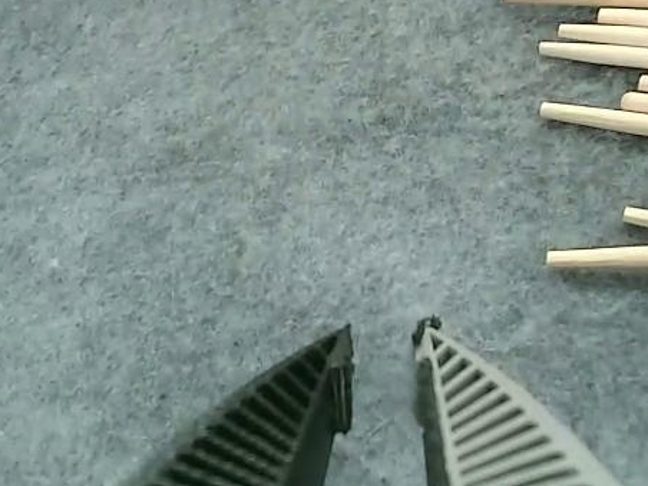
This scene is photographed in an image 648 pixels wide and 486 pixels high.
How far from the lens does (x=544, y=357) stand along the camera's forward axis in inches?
6.19

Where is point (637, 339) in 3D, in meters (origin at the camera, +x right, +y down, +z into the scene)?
(0.075, 0.023, 0.150)

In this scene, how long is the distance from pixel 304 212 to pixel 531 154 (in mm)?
69

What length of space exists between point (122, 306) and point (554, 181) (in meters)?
0.139

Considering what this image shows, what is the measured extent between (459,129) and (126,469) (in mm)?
139

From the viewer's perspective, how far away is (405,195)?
0.189 metres

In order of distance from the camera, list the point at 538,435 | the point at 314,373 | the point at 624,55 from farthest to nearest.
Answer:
the point at 624,55, the point at 314,373, the point at 538,435

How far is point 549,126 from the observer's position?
180mm

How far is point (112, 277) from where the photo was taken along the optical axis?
22.0 centimetres

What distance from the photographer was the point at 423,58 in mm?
205

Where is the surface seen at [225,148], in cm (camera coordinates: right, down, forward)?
(-3.3, -3.2, 22.2)

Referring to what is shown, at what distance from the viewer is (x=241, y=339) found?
0.192m

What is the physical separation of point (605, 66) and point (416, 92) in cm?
5.6

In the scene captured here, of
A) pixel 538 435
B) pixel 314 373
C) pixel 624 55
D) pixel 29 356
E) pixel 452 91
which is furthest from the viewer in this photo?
pixel 29 356

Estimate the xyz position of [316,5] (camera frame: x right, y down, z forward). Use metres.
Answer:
(-0.003, -0.085, 0.232)

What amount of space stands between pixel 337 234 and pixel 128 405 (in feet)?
0.265

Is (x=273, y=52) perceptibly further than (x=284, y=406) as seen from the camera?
Yes

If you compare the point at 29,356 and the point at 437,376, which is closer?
the point at 437,376

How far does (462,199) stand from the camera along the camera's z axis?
0.596ft

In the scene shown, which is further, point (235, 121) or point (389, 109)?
point (235, 121)

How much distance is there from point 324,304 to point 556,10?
11.3 centimetres

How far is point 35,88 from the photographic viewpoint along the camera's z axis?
0.275 metres

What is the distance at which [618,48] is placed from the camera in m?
0.175
